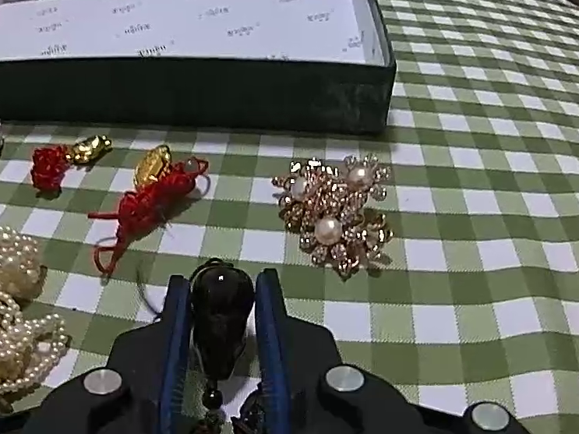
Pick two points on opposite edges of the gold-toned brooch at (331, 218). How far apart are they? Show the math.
True span ≈ 3.6 cm
Edge pixels: (284, 221), (383, 215)
Span in the image = √((383 - 284)² + (221 - 215)²) = 99 px
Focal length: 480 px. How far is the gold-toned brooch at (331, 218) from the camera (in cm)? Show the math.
Depth = focal length × true span / span in the image = 480 × 3.6 / 99 = 17.5 cm
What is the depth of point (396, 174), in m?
0.186
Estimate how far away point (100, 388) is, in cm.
7.2
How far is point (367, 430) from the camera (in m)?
0.061
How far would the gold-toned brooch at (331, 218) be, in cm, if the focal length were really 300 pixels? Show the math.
Depth = focal length × true span / span in the image = 300 × 3.6 / 99 = 10.9 cm
